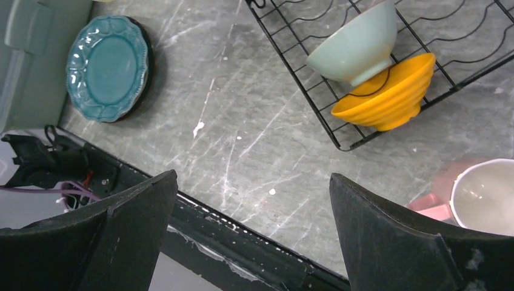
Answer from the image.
> Choose right or left: which side of the gripper is the dish rack @ column 463, row 30 on in the image?
(a) left
(b) right
(b)
> gripper close to the orange-yellow bowl @ column 382, row 110: should it move right or left to line up?
(a) left
(b) right
(b)
> in the photo, does the dish rack @ column 463, row 30 have to go down or up to get to the orange-yellow bowl @ column 382, row 110?
(a) down
(b) up
(a)
